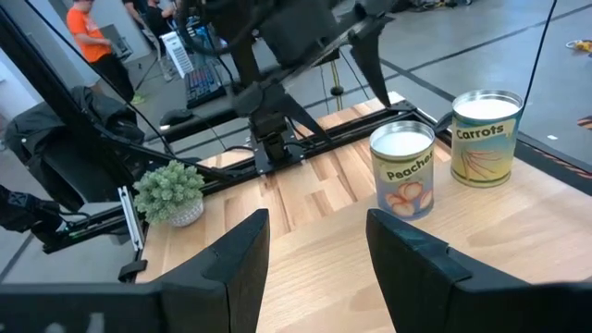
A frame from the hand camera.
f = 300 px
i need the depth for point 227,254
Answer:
Depth: 7.0 cm.
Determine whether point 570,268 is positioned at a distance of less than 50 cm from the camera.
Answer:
yes
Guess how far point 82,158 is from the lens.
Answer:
I'd say 145.2 cm.
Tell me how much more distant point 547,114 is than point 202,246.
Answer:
Point 547,114 is farther by 137.6 cm.
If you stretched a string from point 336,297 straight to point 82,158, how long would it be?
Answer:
About 157.6 cm, straight-line.
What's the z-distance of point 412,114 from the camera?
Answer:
About 78.5 cm.
